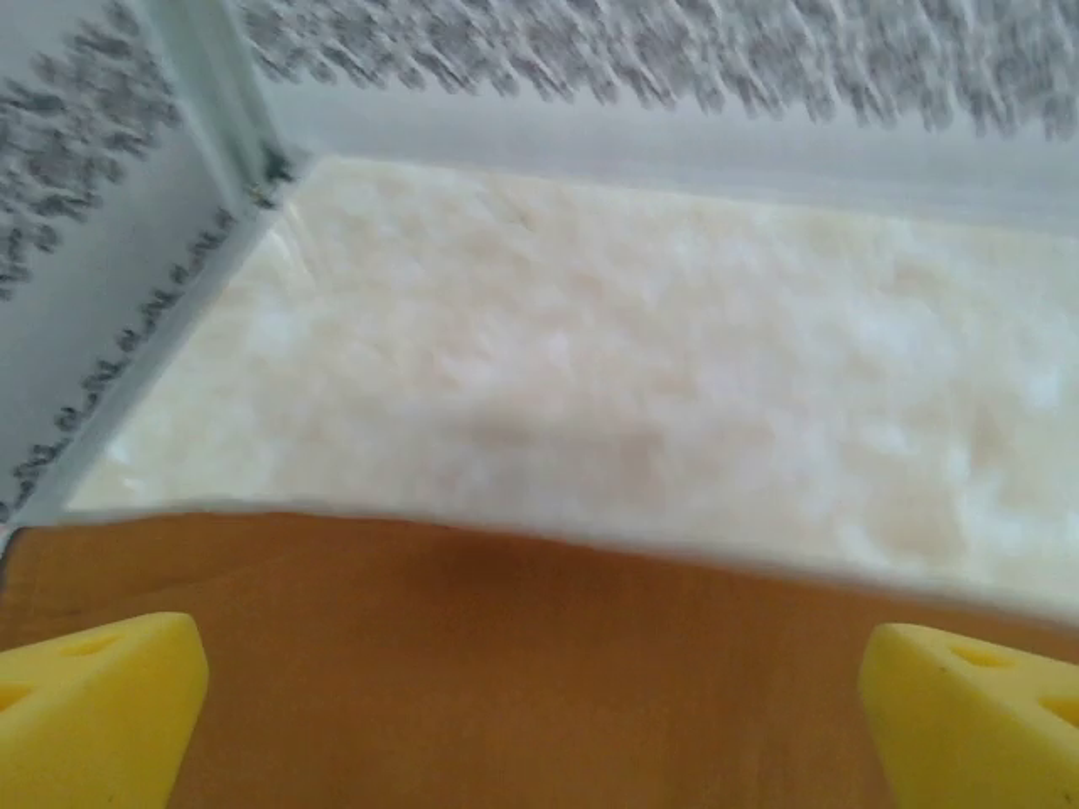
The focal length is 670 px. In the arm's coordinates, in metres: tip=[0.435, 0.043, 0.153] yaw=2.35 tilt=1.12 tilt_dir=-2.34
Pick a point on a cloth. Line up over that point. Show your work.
Cloth: pixel (402, 664)
Spot straight below the gripper: (546, 796)
Gap right in the image ≈ -0.049 m
Gap up in the image ≈ 0.039 m
Image right, in the arm's axes = (cos(yaw), sin(yaw)) = (cos(2.35), sin(2.35)) = (-0.703, 0.711)
Image up, in the arm's axes = (-sin(yaw), cos(yaw)) = (-0.711, -0.703)
Move = gap right × image right + gap up × image up = -0.049 × (-0.703, 0.711) + 0.039 × (-0.711, -0.703) = (0.007, -0.062) m
Goal = tip + move = (0.435, 0.043) + (0.007, -0.062) = (0.442, -0.019) m
Length of the move = √(0.007² + (-0.062)²) = 0.062 m
Already lined up (within 0.02 m)? 0.062 ≥ 0.02, so no
